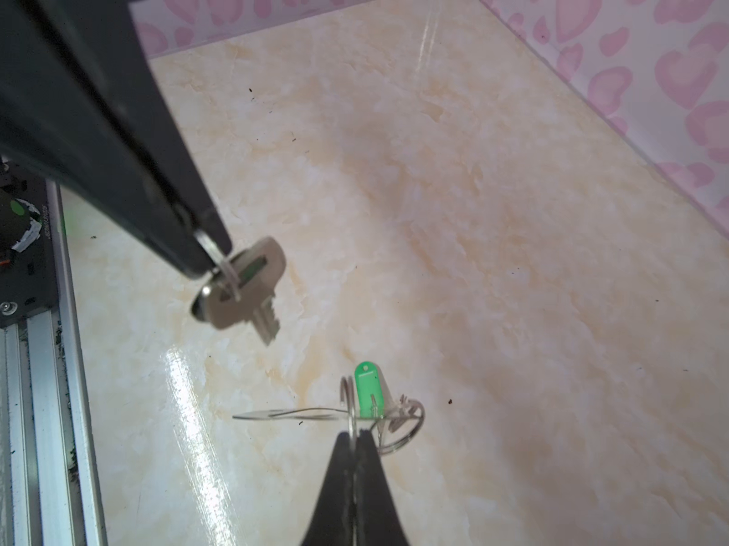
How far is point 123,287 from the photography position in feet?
1.026

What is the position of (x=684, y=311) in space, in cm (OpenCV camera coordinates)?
(34.9, 4.0, 34.8)

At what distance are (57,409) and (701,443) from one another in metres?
0.593

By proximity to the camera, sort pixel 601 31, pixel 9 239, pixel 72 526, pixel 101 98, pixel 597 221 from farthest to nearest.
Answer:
pixel 601 31 → pixel 597 221 → pixel 9 239 → pixel 72 526 → pixel 101 98

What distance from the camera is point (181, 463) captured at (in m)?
0.257

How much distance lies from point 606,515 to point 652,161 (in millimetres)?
435

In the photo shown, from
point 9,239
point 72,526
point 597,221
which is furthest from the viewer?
point 597,221

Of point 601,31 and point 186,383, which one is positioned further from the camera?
point 601,31

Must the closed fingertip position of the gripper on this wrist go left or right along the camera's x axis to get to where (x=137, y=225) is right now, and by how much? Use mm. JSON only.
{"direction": "left", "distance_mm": 35}

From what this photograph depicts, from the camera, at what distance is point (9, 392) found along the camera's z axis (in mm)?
267

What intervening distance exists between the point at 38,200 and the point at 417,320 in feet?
1.477

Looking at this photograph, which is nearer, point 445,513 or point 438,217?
point 445,513

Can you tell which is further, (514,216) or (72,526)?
(514,216)

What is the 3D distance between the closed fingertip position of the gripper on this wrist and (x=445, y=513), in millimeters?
227

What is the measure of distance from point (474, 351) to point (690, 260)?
11.50 inches

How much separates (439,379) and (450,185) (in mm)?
224

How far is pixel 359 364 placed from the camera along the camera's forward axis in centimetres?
30.0

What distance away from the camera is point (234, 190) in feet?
1.208

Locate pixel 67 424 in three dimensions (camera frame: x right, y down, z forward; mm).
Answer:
(-269, 128, 265)

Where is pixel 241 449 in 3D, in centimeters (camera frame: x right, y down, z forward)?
(-10.9, 14.6, 26.4)

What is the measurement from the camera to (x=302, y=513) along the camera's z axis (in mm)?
250

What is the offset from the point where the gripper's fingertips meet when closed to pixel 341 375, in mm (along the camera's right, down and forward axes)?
(-17, 42, 201)

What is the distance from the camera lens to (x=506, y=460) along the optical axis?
277 mm

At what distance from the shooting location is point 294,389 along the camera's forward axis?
28.7 centimetres

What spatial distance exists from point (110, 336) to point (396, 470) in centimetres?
29.9

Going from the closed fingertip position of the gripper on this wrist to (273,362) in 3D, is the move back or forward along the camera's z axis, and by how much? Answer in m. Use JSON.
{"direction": "forward", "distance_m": 0.201}

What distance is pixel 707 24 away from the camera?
366 mm
